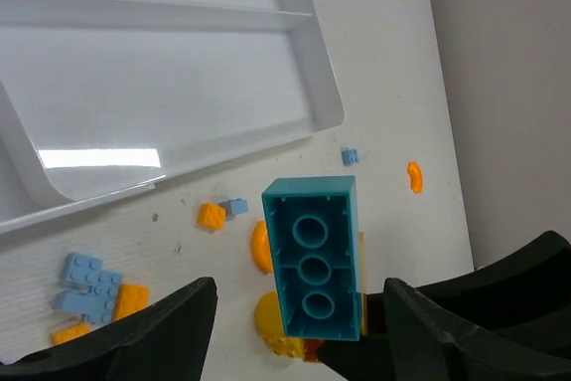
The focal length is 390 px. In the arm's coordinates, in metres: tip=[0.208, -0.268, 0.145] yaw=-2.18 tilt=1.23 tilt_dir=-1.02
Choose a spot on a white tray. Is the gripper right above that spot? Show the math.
White tray: at (126, 95)
Spot straight below the gripper: (304, 285)
Error right in the image ≈ -0.020 m
Error up in the image ≈ 0.124 m
Image right, in the arm's axes = (cos(yaw), sin(yaw)) = (cos(-2.18), sin(-2.18)) = (-0.572, -0.820)
Image up, in the arm's axes = (-sin(yaw), cos(yaw)) = (0.820, -0.572)
Move = error right × image right + error up × image up = -0.020 × (-0.572, -0.820) + 0.124 × (0.820, -0.572) = (0.113, -0.055) m
Target = tip + move = (0.208, -0.268) + (0.113, -0.055) = (0.321, -0.323) m
Distance to move = √(0.113² + (-0.055)²) = 0.126 m
Lined up (within 0.02 m)? 0.126 ≥ 0.02, so no
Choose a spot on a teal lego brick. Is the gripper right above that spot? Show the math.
Teal lego brick: at (312, 210)
Spot straight below the gripper: (304, 285)
Error right in the image ≈ -0.009 m, after correcting for the viewing angle (in raw pixels, the point is right of the landing spot)
Error up in the image ≈ 0.025 m
Image right, in the arm's axes = (cos(yaw), sin(yaw)) = (cos(-2.18), sin(-2.18)) = (-0.572, -0.820)
Image up, in the arm's axes = (-sin(yaw), cos(yaw)) = (0.820, -0.572)
Move = error right × image right + error up × image up = -0.009 × (-0.572, -0.820) + 0.025 × (0.820, -0.572) = (0.026, -0.007) m
Target = tip + move = (0.208, -0.268) + (0.026, -0.007) = (0.234, -0.275) m
Distance to move = √(0.026² + (-0.007)²) = 0.027 m
Lined up (within 0.02 m)? 0.027 ≥ 0.02, so no
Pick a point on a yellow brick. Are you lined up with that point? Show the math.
Yellow brick: at (211, 213)
Spot straight below the gripper: (304, 285)
Error right in the image ≈ 0.044 m, after correcting for the viewing angle (in raw pixels, the point is left of the landing spot)
Error up in the image ≈ 0.058 m
Image right, in the arm's axes = (cos(yaw), sin(yaw)) = (cos(-2.18), sin(-2.18)) = (-0.572, -0.820)
Image up, in the arm's axes = (-sin(yaw), cos(yaw)) = (0.820, -0.572)
Move = error right × image right + error up × image up = 0.044 × (-0.572, -0.820) + 0.058 × (0.820, -0.572) = (0.022, -0.069) m
Target = tip + move = (0.208, -0.268) + (0.022, -0.069) = (0.230, -0.337) m
Distance to move = √(0.022² + (-0.069)²) = 0.072 m
Lined up (within 0.02 m)? 0.072 ≥ 0.02, so no
